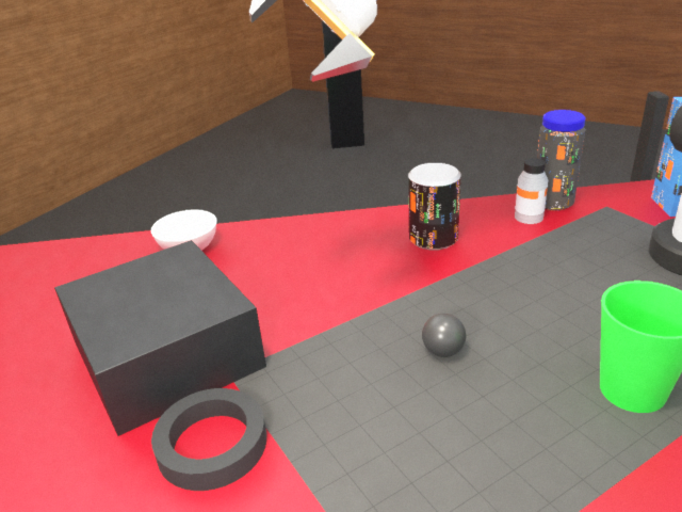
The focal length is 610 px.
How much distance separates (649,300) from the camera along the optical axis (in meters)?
0.621

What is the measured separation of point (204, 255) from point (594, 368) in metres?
0.473

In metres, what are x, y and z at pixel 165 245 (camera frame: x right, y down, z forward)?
(-0.259, -0.015, 0.900)

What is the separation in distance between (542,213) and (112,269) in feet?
2.070

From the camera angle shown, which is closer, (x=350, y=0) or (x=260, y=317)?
(x=350, y=0)

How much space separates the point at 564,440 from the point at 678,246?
363 mm

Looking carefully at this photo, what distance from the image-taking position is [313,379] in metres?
0.681

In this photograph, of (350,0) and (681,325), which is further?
(681,325)

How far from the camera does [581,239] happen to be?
897 mm

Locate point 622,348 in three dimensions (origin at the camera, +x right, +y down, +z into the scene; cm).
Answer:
(26.5, 8.7, 57.4)

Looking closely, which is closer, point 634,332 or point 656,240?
point 634,332

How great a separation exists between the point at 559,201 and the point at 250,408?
0.606 meters

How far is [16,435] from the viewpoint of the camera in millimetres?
639

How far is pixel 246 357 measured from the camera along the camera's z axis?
680 millimetres

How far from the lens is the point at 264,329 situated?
2.510 feet

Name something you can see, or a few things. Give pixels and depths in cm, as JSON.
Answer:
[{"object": "box", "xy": [161, 332], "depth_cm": 63.1}, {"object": "bottle", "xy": [531, 192], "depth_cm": 91.9}, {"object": "ball", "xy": [443, 335], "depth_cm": 66.9}, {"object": "can", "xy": [434, 205], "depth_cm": 85.6}]

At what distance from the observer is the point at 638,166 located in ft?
7.100

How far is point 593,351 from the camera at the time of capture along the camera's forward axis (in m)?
0.690
